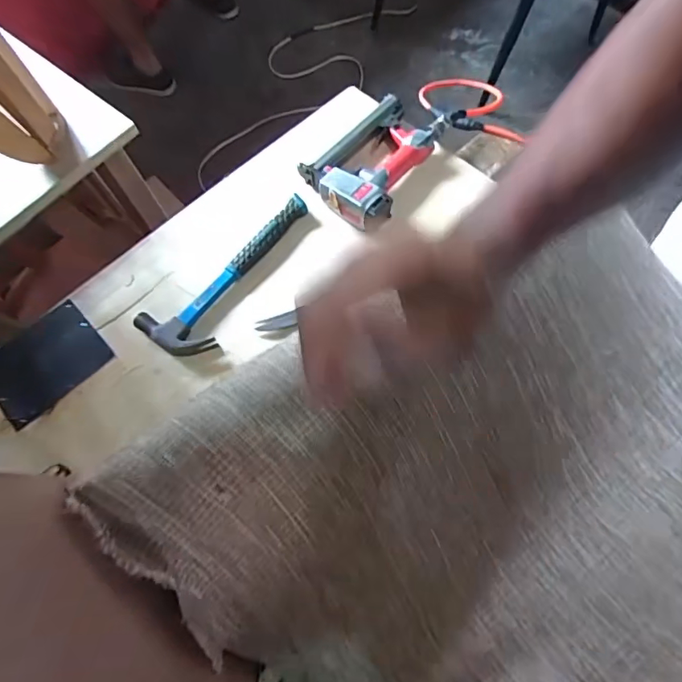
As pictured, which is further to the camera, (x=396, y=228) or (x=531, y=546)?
(x=396, y=228)

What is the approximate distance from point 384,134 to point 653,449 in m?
0.535

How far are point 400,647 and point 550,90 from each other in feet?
5.159

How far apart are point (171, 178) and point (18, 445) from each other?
3.424 ft

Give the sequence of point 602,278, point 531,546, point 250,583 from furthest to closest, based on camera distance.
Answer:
point 602,278 → point 531,546 → point 250,583

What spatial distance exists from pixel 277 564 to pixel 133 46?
5.235 feet

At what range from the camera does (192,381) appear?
0.594 meters

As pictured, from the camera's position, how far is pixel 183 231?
0.687 metres

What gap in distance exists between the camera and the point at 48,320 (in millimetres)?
636

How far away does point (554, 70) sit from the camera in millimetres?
1477

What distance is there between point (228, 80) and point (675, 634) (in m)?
1.608

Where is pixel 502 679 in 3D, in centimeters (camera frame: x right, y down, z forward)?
(11.9, 24.9, 35.9)

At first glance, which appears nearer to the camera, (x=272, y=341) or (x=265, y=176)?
(x=272, y=341)

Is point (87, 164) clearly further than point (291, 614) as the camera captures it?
Yes

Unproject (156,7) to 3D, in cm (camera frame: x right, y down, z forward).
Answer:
(-62.7, -113.3, 165.7)

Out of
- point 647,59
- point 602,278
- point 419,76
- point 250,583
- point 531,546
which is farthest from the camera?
point 419,76

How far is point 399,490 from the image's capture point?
371mm

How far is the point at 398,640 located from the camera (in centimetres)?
37.4

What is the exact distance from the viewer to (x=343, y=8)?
2.074 meters

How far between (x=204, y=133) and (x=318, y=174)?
90.3cm

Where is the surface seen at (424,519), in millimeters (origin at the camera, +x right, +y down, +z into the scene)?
(64, 138, 377)

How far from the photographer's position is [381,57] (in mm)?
1598

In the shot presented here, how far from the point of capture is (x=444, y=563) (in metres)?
0.377
